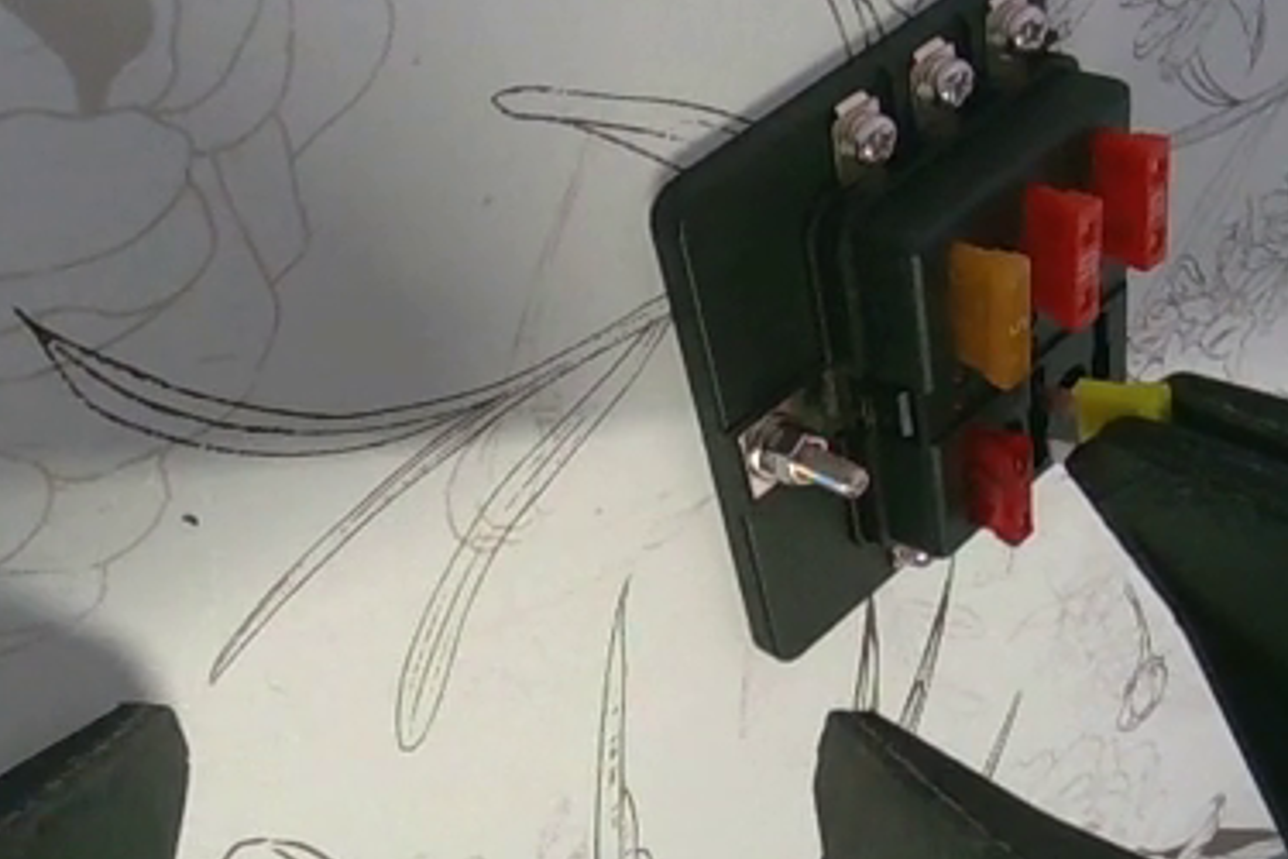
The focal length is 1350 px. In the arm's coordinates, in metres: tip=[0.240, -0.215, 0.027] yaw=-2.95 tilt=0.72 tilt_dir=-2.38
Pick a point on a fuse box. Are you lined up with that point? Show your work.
Fuse box: at (898, 266)
Going straight down, the gripper lands at: (343, 641)
Error right in the picture ≈ 0.073 m
Error up in the picture ≈ 0.039 m
Picture right, in the arm's axes = (cos(yaw), sin(yaw)) = (cos(-2.95), sin(-2.95)) = (-0.982, -0.190)
Picture up, in the arm's axes = (-sin(yaw), cos(yaw)) = (0.190, -0.982)
Move = error right · picture right + error up · picture up = 0.073 · (-0.982, -0.190) + 0.039 · (0.190, -0.982) = (-0.064, -0.052) m
Goal = tip + move = (0.240, -0.215) + (-0.064, -0.052) = (0.176, -0.267) m
Length of the move = √((-0.064)² + (-0.052)²) = 0.082 m
Lined up (within 0.02 m)? 0.082 ≥ 0.02, so no
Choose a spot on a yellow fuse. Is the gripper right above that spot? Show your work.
Yellow fuse: at (990, 283)
Going straight down, the gripper lands at: (343, 641)
Error right in the picture ≈ 0.081 m
Error up in the picture ≈ 0.037 m
Picture right, in the arm's axes = (cos(yaw), sin(yaw)) = (cos(-2.95), sin(-2.95)) = (-0.982, -0.190)
Picture up, in the arm's axes = (-sin(yaw), cos(yaw)) = (0.190, -0.982)
Move = error right · picture right + error up · picture up = 0.081 · (-0.982, -0.190) + 0.037 · (0.190, -0.982) = (-0.073, -0.052) m
Goal = tip + move = (0.240, -0.215) + (-0.073, -0.052) = (0.167, -0.267) m
Length of the move = √((-0.073)² + (-0.052)²) = 0.090 m
Lined up (within 0.02 m)? 0.090 ≥ 0.02, so no
